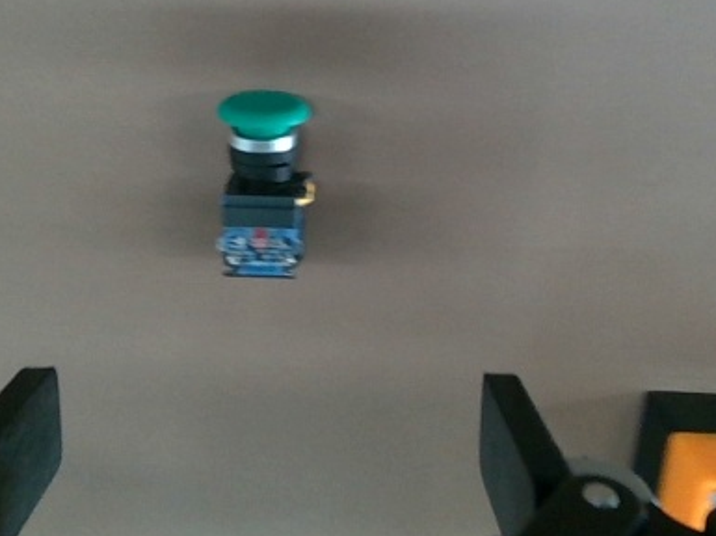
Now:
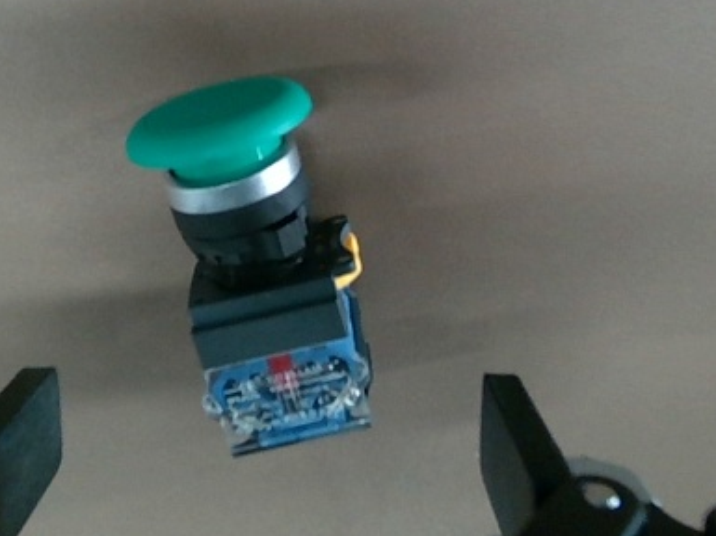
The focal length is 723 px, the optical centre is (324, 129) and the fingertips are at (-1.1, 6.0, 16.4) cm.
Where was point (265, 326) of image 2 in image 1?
[257, 213]
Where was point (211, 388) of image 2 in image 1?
[222, 236]
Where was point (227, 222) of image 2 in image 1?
[254, 158]
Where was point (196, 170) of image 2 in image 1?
[247, 130]
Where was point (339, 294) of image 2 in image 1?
[297, 208]
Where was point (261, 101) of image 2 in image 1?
[287, 106]
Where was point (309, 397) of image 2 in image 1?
[269, 254]
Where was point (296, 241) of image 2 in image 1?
[284, 176]
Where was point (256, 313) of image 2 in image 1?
[255, 205]
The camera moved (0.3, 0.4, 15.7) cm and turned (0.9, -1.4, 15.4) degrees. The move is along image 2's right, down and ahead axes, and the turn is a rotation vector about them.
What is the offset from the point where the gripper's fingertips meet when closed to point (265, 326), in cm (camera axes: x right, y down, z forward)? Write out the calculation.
Match in image 1: (257, 213)
Lens distortion: small
Corrected for the turn = (257, 213) rotated by (-0.9, 1.4, -15.4) degrees = (301, 237)
Shift in y = 237 - 326 = -89 px
Pixels from centre = 237 - 129 = 108 px
Depth = (focal length * move down - pixels from centre * move ahead) / shift = (723 * 0.4 - 108 * 15.7) / (-89) = (289.2 - 1695.6) / (-89) = -1406.4 / (-89) = 15.8 cm
Right of the camera = (x - centre x) * depth / focal length = (265 - 324) * 15.8 / 723 = -1.3 cm
Down from the camera = (y - centre y) * depth / focal length = (326 - 129) * 15.8 / 723 = 4.3 cm
Offset = (right, down, depth) - fingertips = (-1.3, 4.3, 15.8) - (-1.1, 6.0, 16.4) = (-0.2, -1.7, -0.6) cm
Between the fingers? maybe
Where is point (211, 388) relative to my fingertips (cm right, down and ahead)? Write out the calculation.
Match in image 1: (222, 236)
Lens distortion: small
Corrected for the turn = (222, 236) rotated by (-0.9, 1.4, -15.4) degrees = (273, 268)
Shift in y = 268 - 388 = -120 px
Pixels from centre = 268 - 129 = 139 px
Depth = (focal length * move down - pixels from centre * move ahead) / shift = (723 * 0.4 - 139 * 15.7) / (-120) = (289.2 - 2182.3) / (-120) = -1893.1 / (-120) = 15.8 cm
Right of the camera = (x - centre x) * depth / focal length = (211 - 324) * 15.8 / 723 = -2.5 cm
Down from the camera = (y - centre y) * depth / focal length = (388 - 129) * 15.8 / 723 = 5.7 cm
Offset = (right, down, depth) - fingertips = (-2.5, 5.7, 15.8) - (-1.1, 6.0, 16.4) = (-1.4, -0.3, -0.6) cm
Between the fingers? yes
